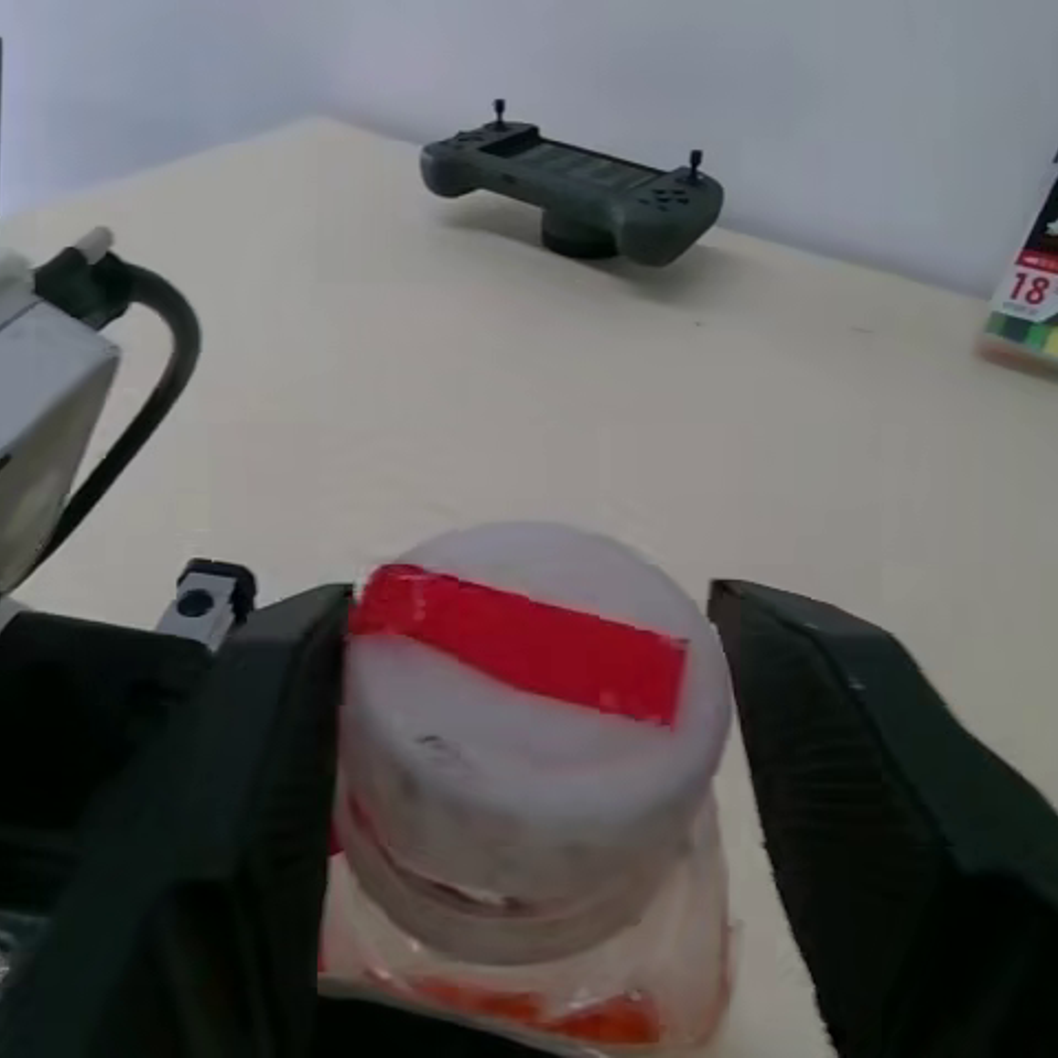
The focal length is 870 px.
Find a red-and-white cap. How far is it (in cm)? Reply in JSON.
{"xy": [514, 664], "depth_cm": 8.6}
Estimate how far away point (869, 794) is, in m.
0.066
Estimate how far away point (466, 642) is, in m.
0.088
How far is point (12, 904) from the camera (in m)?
0.100
